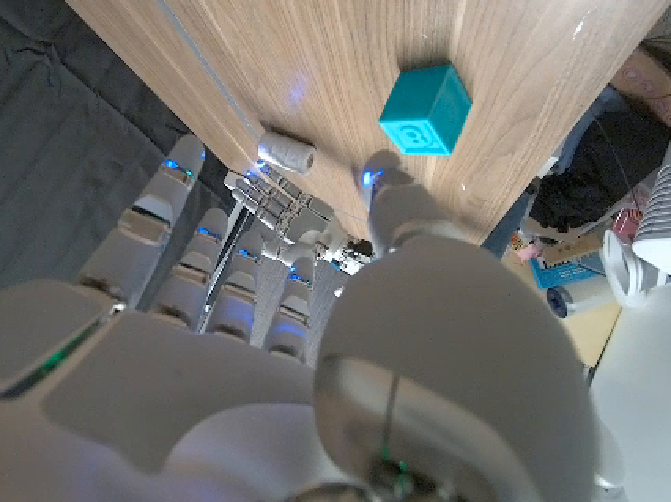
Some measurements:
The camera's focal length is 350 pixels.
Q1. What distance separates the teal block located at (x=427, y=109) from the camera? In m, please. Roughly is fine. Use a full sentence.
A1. From the lens, the teal block located at (x=427, y=109) is about 0.31 meters away.

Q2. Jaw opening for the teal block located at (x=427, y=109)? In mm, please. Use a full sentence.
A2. Measured across, the teal block located at (x=427, y=109) comes to 73 millimeters.

